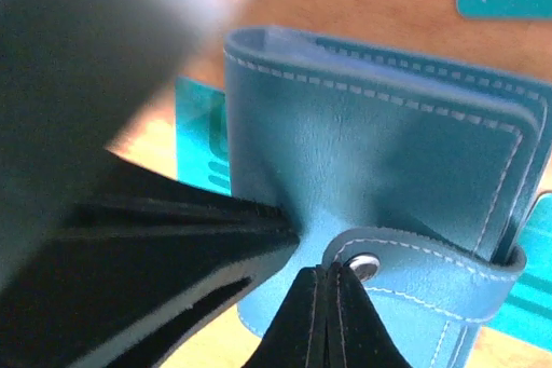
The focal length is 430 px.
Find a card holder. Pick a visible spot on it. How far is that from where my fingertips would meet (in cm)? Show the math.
Where the fingertips would meet: at (326, 288), depth ≈ 9.5 cm
Card holder: at (402, 158), depth ≈ 9.2 cm
Ahead = object depth − fingertip depth = 9.2 − 9.5 = -0.3 cm
Right of the fingertips ≈ 1.7 cm
Down from the fingertips ≈ -3.0 cm
Total distance = √(ahead² + right² + down²) = √((-0.3)² + 1.7² + (-3.0)²) = 3.5 cm
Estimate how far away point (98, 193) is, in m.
0.078
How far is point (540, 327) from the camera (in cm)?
12.5
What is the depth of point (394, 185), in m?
0.096
